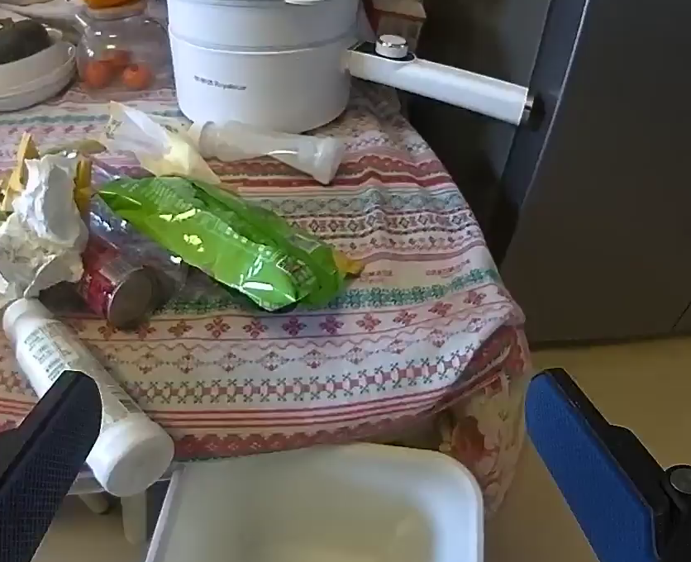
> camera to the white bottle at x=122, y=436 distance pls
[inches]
about 9.8 inches
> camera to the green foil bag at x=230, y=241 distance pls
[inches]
about 12.6 inches
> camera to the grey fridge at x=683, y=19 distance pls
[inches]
about 14.6 inches
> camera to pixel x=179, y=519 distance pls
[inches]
about 12.5 inches
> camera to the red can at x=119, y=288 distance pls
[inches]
about 12.8 inches
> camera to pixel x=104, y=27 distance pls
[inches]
about 21.4 inches
